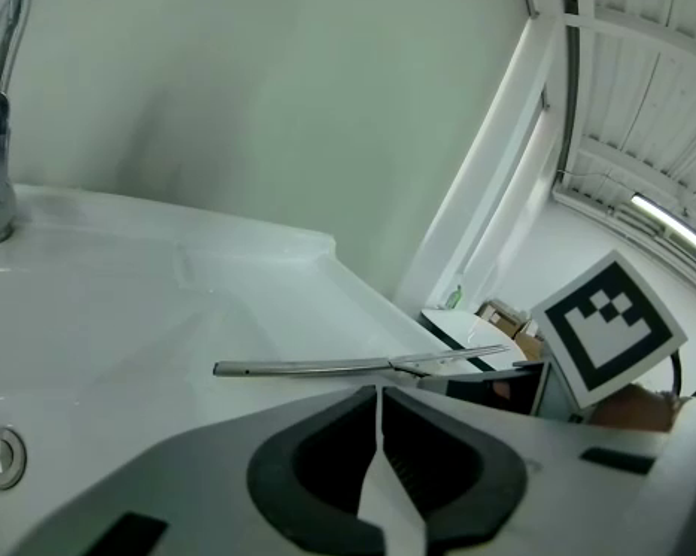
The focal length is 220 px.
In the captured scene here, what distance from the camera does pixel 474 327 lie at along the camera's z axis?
4.871ft

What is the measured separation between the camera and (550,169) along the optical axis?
6.708ft

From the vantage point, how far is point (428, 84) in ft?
2.01

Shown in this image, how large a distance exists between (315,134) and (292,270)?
37.6 cm

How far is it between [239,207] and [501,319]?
2900mm

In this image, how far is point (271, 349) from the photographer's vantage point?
214 mm

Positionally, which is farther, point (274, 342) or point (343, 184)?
point (343, 184)

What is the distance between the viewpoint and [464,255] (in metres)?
1.19

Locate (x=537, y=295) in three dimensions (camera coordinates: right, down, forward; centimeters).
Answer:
(319.9, 31.5, 305.2)

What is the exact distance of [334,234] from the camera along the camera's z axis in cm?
75.8

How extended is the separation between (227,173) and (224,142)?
0.224 ft

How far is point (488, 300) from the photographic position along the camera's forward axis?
2.64 metres

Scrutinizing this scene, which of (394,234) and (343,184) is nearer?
(343,184)

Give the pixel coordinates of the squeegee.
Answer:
[331,365]

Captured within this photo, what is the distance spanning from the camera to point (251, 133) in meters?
0.43

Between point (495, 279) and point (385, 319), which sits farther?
point (495, 279)

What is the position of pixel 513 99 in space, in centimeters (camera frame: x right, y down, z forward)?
(85.1, -97.1, 81.6)

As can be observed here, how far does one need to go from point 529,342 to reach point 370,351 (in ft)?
9.29
